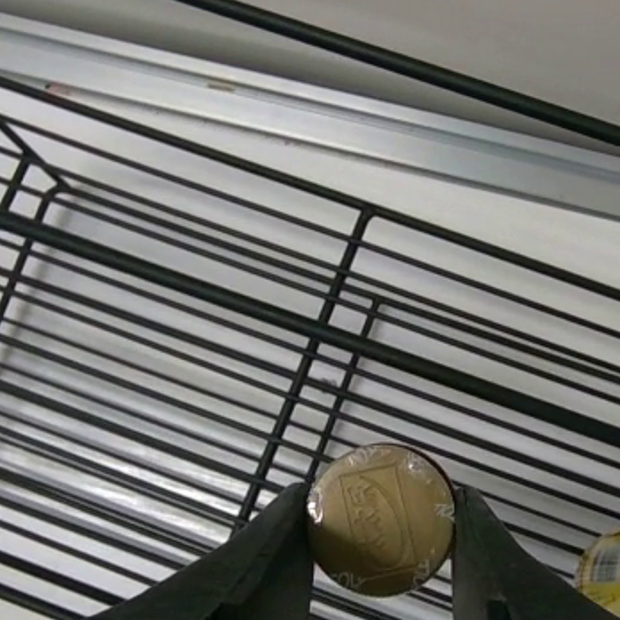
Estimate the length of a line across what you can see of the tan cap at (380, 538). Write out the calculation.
Physical size ≈ 2.9 cm
Endpoints: (380, 446), (380, 595)
Apparent size = 595 − 446 = 149 px
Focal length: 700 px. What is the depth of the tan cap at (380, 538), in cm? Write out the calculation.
Distance = focal length × physical size ÷ apparent size = 700 × 2.9 ÷ 149 = 13.6 cm
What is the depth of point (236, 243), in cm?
44.0
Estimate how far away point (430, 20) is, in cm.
37.5
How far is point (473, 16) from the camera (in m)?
0.362
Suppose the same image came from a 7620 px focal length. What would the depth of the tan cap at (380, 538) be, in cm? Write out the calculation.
Distance = focal length × physical size ÷ apparent size = 7620 × 2.9 ÷ 149 = 148.3 cm
